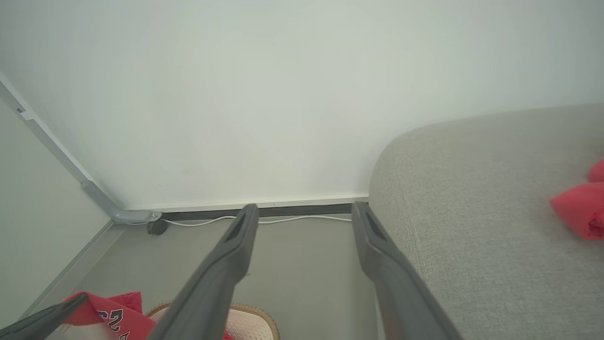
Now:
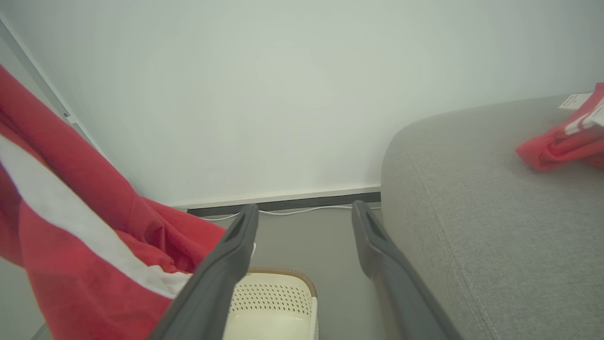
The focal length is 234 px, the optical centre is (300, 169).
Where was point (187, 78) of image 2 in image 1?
[146, 70]
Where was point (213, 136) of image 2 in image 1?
[182, 136]
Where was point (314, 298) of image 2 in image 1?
out of view
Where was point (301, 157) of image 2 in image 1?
[282, 163]
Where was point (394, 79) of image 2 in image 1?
[389, 76]
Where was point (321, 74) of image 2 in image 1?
[301, 69]
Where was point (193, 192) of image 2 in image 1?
[167, 195]
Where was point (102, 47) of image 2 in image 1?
[49, 34]
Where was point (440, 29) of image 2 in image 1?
[447, 16]
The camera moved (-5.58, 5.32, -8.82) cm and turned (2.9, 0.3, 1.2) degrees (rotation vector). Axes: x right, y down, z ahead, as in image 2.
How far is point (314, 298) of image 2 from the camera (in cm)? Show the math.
In image 1: out of view, so can't triangulate
Depth: about 40.2 cm
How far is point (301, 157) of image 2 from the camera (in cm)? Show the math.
In image 1: (282, 163)
Lens distortion: small
Corrected for the turn = (282, 163) rotated by (-2.9, -0.3, -1.2) degrees = (281, 175)
Parallax in x = 281 - 301 = -20 px
Pixels from centre = 281 - 300 = -19 px
Depth = (focal length * move right - pixels from centre * move ahead) / parallax = (234 * (-5.58) - (-19) * (-8.82)) / (-20) = (-1305.72 - 167.58) / (-20) = -1473.3 / (-20) = 73.7 cm
